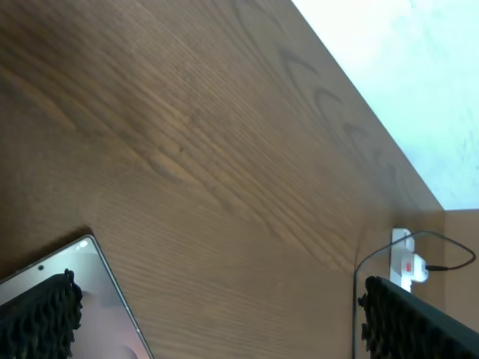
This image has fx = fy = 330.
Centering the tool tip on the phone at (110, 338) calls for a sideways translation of 3.6 in left.
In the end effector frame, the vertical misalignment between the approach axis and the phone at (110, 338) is 5.9 in down.
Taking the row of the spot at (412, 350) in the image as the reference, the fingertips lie above it.
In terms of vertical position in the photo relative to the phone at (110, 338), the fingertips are further up.
